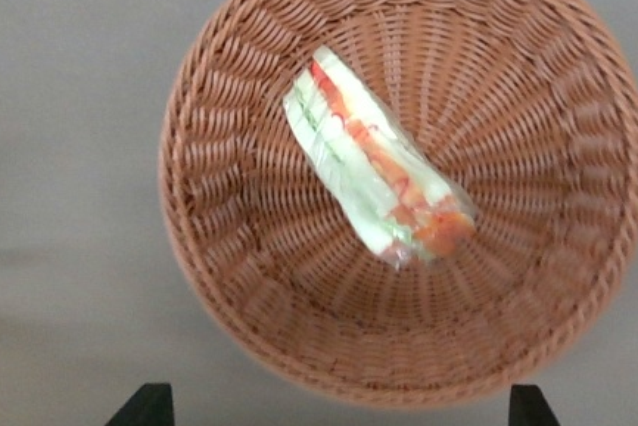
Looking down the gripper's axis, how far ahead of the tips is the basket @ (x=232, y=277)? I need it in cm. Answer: The basket @ (x=232, y=277): 20.6 cm.
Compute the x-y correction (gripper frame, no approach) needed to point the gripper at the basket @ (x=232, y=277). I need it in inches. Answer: Shift 3.5 in left and 1.0 in down.
